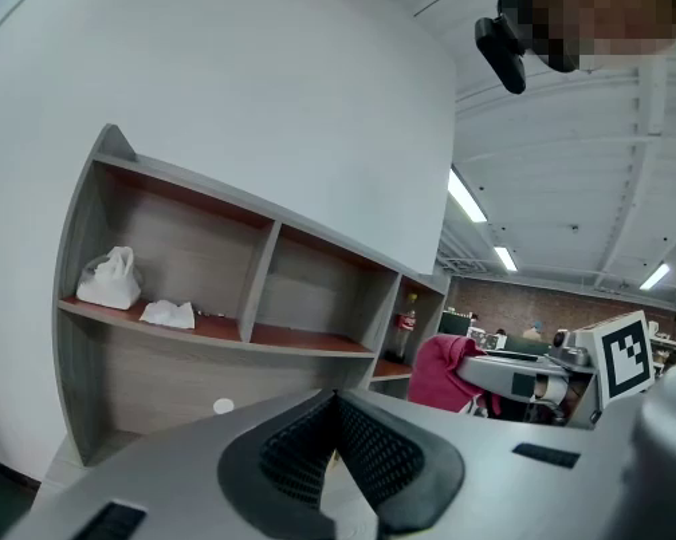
If you measured straight from point [496, 270] to point [455, 142] with a ruler, what would you get? Round it.
4.3 m
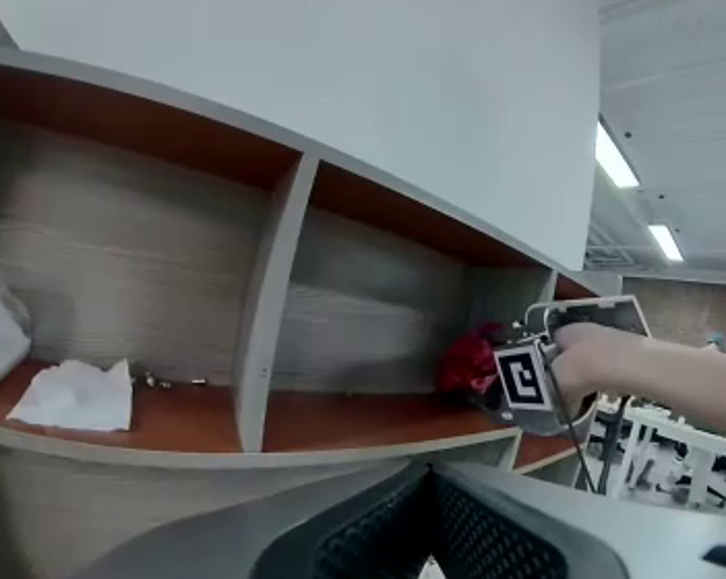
If you measured straight from point [323, 228] to point [714, 209] with a ruler, what would you get? Round it.
4.3 m
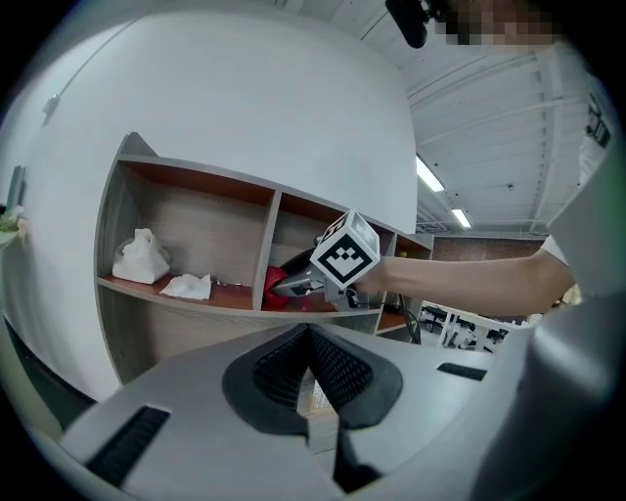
If you measured straight from point [278, 313] to point [283, 192] with a ruler, what would you get? Round it.
0.2 m
